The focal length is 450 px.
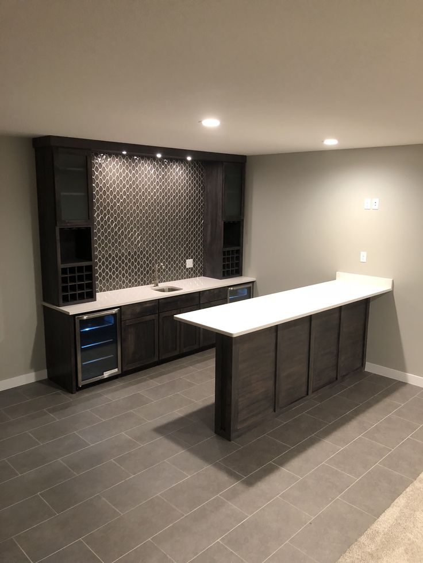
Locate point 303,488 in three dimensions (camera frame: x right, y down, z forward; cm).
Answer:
(56, 127, 275)

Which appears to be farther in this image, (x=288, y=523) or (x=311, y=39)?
(x=288, y=523)

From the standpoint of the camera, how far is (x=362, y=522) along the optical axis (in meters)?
2.46

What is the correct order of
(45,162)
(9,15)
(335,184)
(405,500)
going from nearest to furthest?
1. (9,15)
2. (405,500)
3. (45,162)
4. (335,184)

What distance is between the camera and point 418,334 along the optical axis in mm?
4195

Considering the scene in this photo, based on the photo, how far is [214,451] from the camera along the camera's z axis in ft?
10.3

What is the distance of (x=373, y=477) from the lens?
9.40ft

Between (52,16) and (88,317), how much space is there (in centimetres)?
298

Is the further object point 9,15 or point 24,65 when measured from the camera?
point 24,65

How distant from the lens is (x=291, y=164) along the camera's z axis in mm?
4922

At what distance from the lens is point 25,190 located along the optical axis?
3979mm

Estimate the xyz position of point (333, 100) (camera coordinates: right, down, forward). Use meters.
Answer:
(0.61, -0.91, 2.27)

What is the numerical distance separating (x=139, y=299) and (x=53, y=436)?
1485 mm

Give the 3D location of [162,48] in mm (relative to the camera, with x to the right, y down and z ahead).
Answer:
(-164, -789, 1522)

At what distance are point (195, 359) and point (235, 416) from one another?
5.44 ft

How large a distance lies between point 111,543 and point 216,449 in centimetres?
104

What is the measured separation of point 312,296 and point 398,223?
110cm

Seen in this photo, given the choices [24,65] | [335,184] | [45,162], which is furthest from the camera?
[335,184]

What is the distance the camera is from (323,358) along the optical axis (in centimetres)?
403

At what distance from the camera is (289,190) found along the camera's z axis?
4.98m

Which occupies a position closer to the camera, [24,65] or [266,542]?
[24,65]

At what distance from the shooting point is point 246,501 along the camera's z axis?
262cm

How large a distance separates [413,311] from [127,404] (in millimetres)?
2731
